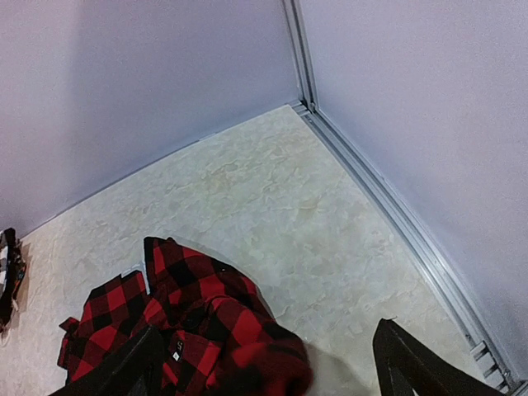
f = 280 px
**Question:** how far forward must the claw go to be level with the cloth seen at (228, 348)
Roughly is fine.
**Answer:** 12 cm

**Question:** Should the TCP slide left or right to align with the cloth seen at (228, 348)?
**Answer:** left

